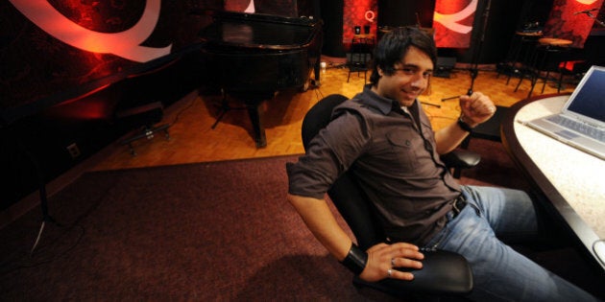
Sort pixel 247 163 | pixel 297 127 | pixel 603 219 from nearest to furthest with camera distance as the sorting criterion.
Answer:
pixel 603 219 < pixel 247 163 < pixel 297 127

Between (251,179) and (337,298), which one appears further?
(251,179)

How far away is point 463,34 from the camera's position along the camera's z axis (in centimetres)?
494

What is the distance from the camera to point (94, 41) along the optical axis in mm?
2777

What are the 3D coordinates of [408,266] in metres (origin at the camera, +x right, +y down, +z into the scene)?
(0.32, 0.35, 0.83)

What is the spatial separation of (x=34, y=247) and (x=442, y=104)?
14.9ft

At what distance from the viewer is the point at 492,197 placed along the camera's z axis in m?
1.25

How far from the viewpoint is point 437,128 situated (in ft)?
10.4

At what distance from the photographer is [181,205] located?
7.33 ft

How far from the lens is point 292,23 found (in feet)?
11.1

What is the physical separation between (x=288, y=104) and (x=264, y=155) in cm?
152

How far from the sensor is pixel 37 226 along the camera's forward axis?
6.97 feet

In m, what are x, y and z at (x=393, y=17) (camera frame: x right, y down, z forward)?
(1.74, -2.57, 5.25)

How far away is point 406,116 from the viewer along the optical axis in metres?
1.09

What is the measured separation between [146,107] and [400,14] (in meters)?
4.71

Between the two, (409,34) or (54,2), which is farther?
(54,2)

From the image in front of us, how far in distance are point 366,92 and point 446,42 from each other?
16.3 ft

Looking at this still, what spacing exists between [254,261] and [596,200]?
164 centimetres

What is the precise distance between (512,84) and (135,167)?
574 centimetres

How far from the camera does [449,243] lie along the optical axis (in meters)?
1.05

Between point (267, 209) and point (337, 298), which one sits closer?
point (337, 298)

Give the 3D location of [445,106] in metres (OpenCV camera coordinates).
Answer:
(2.00, -0.62, 3.82)

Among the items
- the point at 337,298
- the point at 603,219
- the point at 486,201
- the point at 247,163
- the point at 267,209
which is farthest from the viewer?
the point at 247,163
